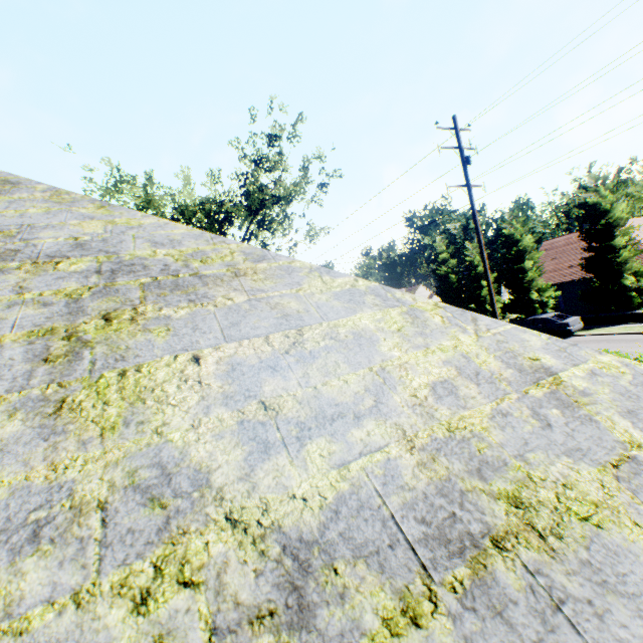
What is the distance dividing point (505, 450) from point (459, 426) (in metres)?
0.16

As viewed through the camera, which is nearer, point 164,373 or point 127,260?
point 164,373

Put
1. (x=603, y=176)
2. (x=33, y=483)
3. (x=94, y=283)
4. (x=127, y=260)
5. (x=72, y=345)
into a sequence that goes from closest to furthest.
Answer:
(x=33, y=483)
(x=72, y=345)
(x=94, y=283)
(x=127, y=260)
(x=603, y=176)

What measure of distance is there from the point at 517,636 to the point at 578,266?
35404 mm

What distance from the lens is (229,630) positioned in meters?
0.68

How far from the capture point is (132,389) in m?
1.17

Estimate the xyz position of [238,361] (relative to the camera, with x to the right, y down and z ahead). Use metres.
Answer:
(-0.34, 0.17, 1.34)

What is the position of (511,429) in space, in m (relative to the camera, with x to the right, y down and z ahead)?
(0.70, 0.40, 1.18)

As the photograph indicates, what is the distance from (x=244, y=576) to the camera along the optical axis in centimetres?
76

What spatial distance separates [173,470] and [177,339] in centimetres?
62

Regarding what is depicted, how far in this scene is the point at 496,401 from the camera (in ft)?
4.22

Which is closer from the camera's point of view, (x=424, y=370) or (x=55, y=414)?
(x=55, y=414)

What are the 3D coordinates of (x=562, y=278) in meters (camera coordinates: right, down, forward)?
(21.31, -3.78, 28.47)

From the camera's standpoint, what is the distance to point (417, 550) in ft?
2.74

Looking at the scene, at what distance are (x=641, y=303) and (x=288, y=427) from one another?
31098 millimetres

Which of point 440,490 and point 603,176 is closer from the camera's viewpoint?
point 440,490

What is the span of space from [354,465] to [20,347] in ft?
4.54

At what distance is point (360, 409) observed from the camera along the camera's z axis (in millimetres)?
1189

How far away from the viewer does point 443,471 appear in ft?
3.34

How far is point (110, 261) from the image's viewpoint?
192 cm

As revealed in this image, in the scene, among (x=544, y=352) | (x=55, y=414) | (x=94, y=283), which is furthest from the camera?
(x=94, y=283)

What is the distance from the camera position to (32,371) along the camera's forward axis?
1.20 m

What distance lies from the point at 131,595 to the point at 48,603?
0.54 ft
